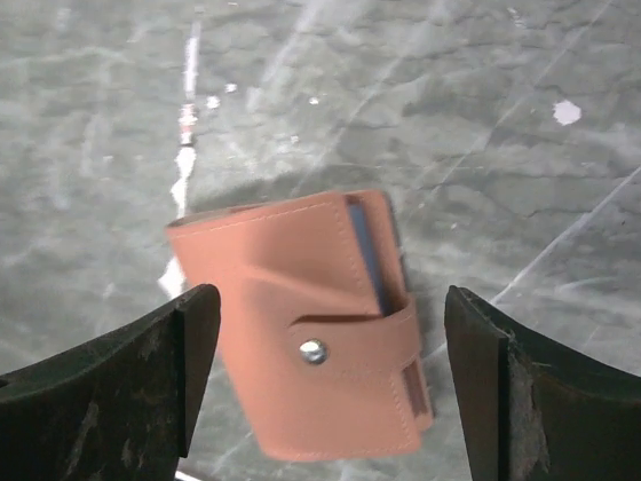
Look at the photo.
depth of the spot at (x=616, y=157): 13.9 cm
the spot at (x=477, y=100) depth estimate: 14.4 cm
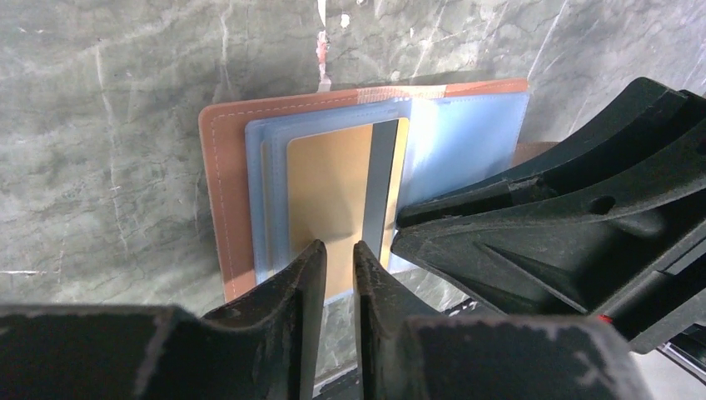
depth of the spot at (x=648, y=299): 13.5 cm
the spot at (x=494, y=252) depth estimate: 14.7 cm
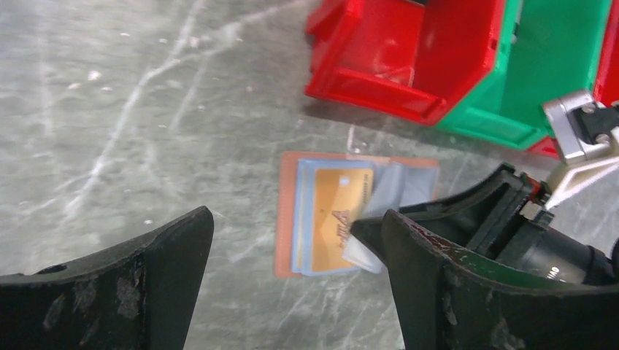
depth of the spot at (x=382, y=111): 24.9 cm
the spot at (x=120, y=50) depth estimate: 20.4 cm
